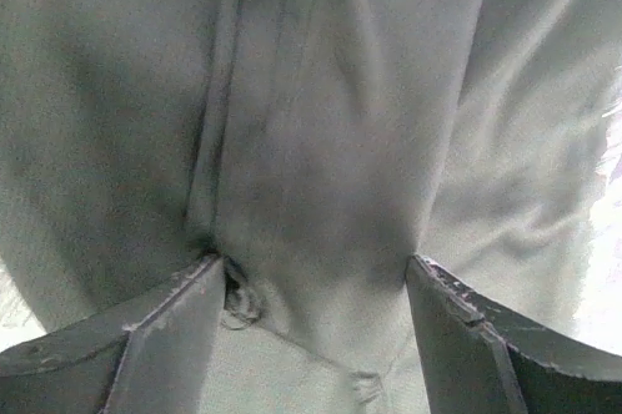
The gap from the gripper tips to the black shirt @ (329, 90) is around 5.4 centimetres.
